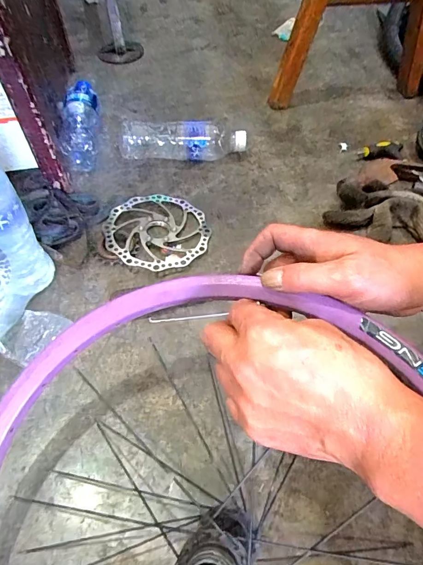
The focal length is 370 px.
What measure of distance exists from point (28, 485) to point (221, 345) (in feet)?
0.851

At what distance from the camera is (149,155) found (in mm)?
647

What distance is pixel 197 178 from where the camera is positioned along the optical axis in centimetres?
62.7

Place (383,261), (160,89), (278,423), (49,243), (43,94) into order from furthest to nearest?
(160,89)
(43,94)
(49,243)
(383,261)
(278,423)

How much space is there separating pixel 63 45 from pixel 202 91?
30.4cm

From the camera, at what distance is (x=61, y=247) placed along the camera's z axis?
1.708ft

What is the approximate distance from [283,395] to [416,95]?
817 mm

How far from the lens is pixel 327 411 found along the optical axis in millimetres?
209

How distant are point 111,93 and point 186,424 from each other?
67.3cm

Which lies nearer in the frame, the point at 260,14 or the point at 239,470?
the point at 239,470

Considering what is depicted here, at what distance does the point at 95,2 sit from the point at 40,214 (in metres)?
0.671

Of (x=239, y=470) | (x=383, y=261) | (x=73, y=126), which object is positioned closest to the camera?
(x=383, y=261)

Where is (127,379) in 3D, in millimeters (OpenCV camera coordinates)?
(-96, 112, 426)

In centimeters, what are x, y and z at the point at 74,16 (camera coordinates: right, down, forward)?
(-34.2, -66.5, 92.6)

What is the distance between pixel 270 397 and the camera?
225mm

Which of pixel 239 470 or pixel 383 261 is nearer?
pixel 383 261

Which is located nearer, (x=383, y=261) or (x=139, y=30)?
(x=383, y=261)

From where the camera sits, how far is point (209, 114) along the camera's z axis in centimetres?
75.4

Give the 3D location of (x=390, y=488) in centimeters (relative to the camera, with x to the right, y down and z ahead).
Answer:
(9.2, 10.6, 19.0)

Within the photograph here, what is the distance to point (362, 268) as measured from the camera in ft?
0.858

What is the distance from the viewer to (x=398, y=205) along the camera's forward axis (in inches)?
21.58

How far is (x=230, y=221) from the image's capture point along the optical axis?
1.881 ft

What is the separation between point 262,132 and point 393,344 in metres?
0.543
